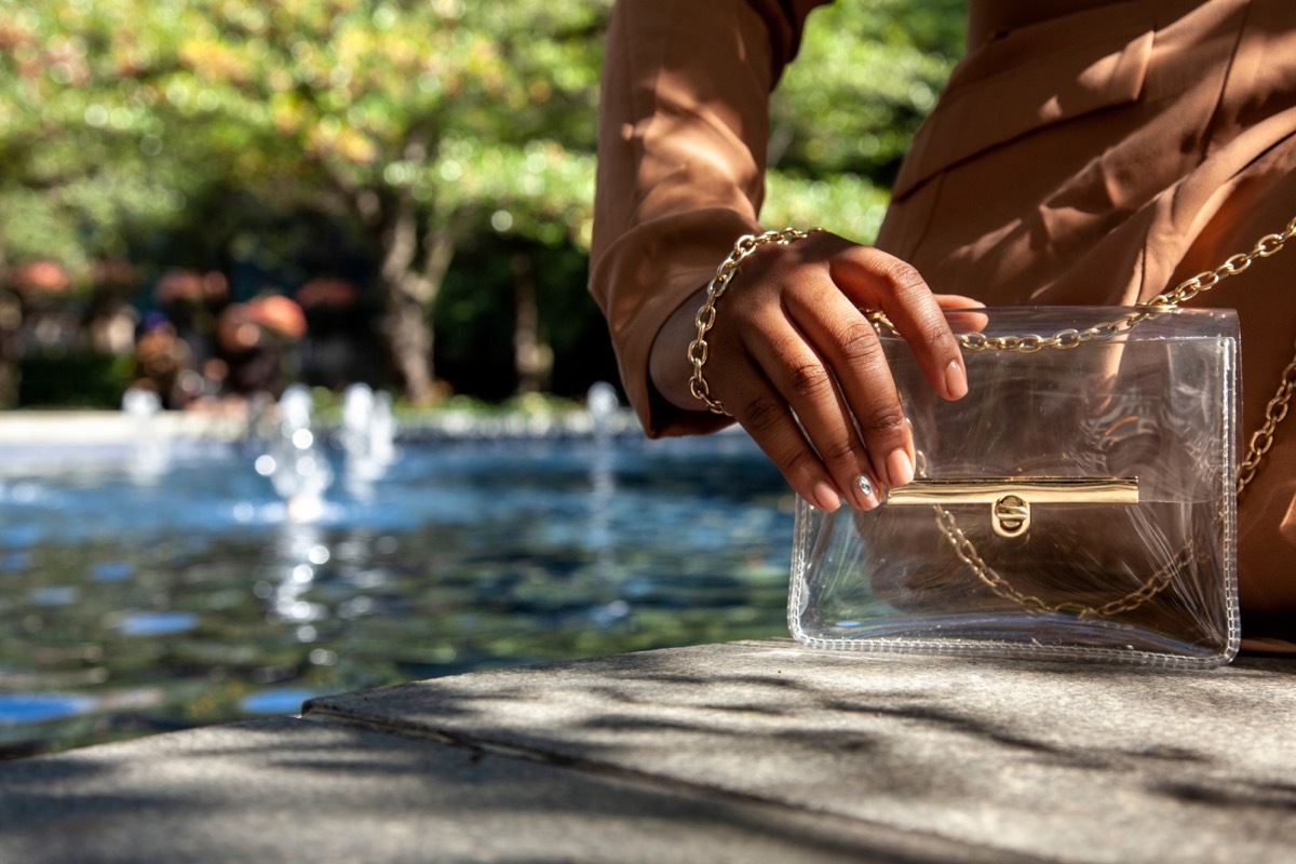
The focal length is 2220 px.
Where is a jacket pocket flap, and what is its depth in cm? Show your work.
Position in the image: (1024, 96)
Edge pixels: (892, 189), (1153, 34)
Size in pixels = √((1153 − 892)² + (189 − 34)²) = 304 px
Physical size ≈ 13.8 cm
Distance = focal length × physical size ÷ size in pixels = 2220 × 13.8 ÷ 304 = 100.8 cm
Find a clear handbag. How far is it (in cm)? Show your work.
Position in the image: (1045, 501)
Edge pixels: (793, 625), (1237, 401)
Size in pixels = √((1237 − 793)² + (625 − 401)²) = 497 px
Physical size ≈ 21.2 cm
Distance = focal length × physical size ÷ size in pixels = 2220 × 21.2 ÷ 497 = 94.7 cm
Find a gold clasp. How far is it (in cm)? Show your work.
Position in the image: (1016, 495)
Edge pixels: (887, 498), (1135, 493)
Size in pixels = √((1135 − 887)² + (498 − 493)²) = 248 px
Physical size ≈ 10.6 cm
Distance = focal length × physical size ÷ size in pixels = 2220 × 10.6 ÷ 248 = 94.9 cm
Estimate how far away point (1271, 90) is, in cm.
97.4
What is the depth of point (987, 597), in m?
0.971
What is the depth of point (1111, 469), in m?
0.945
